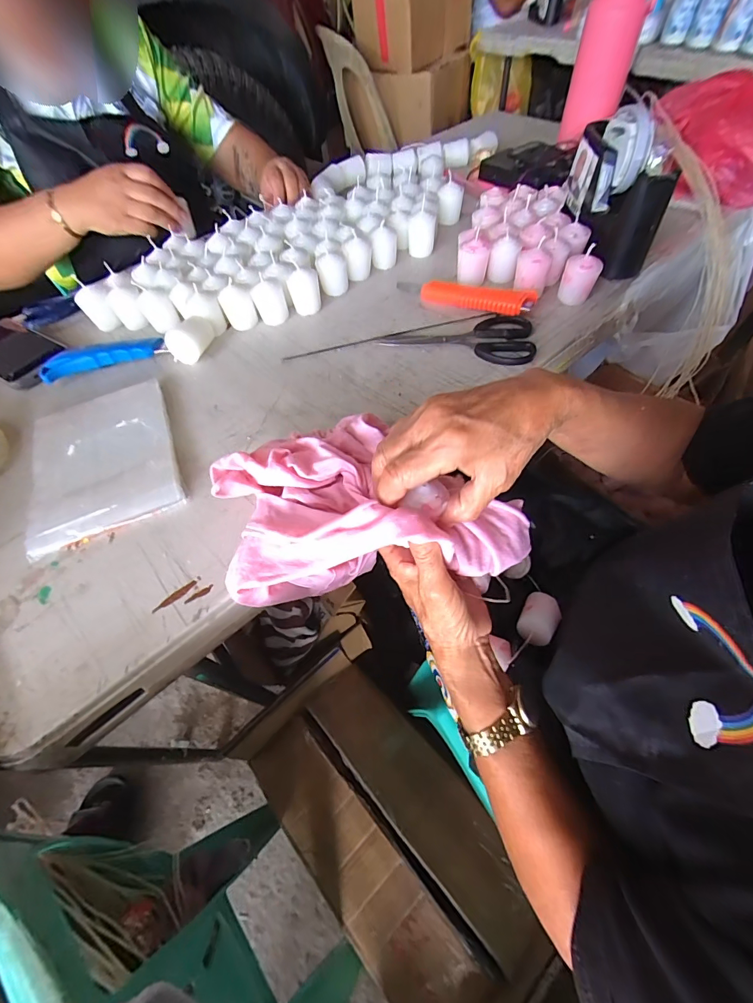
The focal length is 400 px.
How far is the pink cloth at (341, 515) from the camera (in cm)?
31.0
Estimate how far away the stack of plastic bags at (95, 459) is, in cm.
38.3
